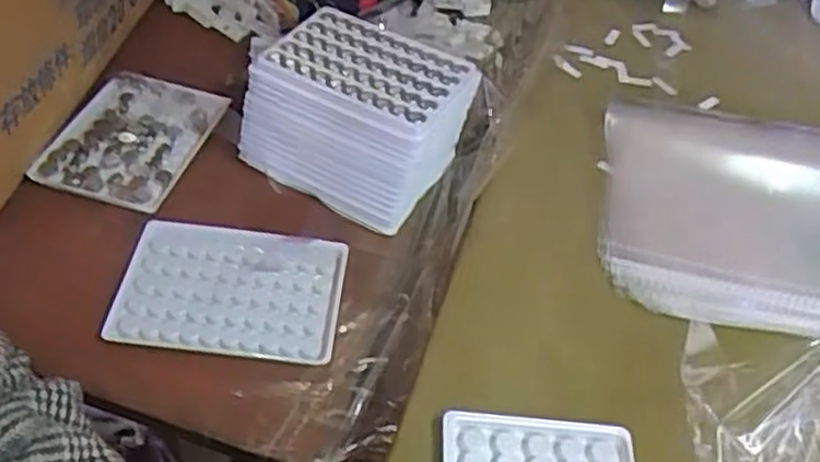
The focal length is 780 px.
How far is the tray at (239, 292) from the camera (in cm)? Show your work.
Opposite edges: (122, 279), (340, 304)
Actual size ~ 13.4 cm
Size in the image = sqrt((340 - 122)**2 + (304 - 279)**2) = 219 px
Distance = focal length * actual size / size in the image = 780 * 13.4 / 219 = 47.7 cm
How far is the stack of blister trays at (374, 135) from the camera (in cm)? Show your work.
Opposite edges: (248, 70), (456, 151)
Actual size ~ 15.3 cm
Size in the image = sqrt((456 - 248)**2 + (151 - 70)**2) = 223 px
Distance = focal length * actual size / size in the image = 780 * 15.3 / 223 = 53.5 cm
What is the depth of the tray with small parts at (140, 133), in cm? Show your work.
Opposite edges: (26, 174), (230, 100)
Actual size ~ 15.5 cm
Size in the image = sqrt((230 - 26)**2 + (174 - 100)**2) = 217 px
Distance = focal length * actual size / size in the image = 780 * 15.5 / 217 = 55.7 cm
